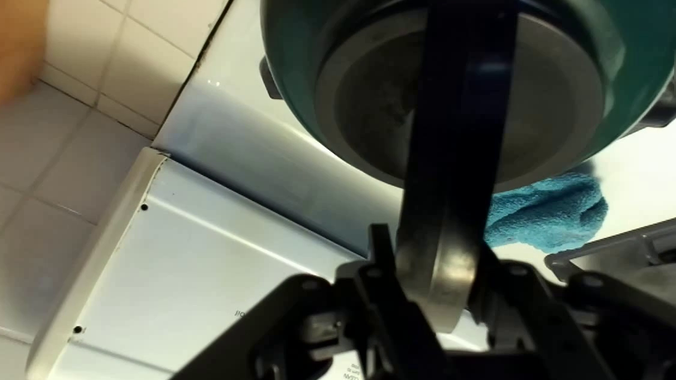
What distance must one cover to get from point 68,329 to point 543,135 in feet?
1.014

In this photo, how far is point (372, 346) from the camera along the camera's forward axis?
0.102 metres

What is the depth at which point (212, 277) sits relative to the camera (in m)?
0.342

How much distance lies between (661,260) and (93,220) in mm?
564

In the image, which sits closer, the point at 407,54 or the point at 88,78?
the point at 407,54

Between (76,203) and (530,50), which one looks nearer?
(530,50)

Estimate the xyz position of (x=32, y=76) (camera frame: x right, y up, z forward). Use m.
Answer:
(-0.283, 0.105, 0.416)

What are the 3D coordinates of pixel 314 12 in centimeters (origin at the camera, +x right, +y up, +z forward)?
(-1.0, 7.7, 19.3)

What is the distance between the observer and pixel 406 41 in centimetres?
17.4

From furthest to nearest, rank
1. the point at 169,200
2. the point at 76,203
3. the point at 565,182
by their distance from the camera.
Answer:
the point at 76,203 > the point at 565,182 > the point at 169,200

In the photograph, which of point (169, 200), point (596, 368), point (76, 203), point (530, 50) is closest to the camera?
point (596, 368)

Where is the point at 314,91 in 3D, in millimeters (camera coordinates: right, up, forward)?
(-11, 45, 203)

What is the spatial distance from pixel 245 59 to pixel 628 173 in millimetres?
346

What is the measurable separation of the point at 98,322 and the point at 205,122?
190mm

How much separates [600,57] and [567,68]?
2.4 cm

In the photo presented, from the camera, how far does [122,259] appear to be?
1.019ft

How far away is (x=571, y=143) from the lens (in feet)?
0.669

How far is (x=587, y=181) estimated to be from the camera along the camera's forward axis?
0.369 meters

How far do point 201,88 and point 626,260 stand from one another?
0.473 m

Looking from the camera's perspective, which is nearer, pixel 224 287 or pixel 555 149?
pixel 555 149

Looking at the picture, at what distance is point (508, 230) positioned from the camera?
40.7 centimetres

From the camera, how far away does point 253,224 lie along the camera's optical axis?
361 mm

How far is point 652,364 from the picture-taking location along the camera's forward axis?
0.102 metres
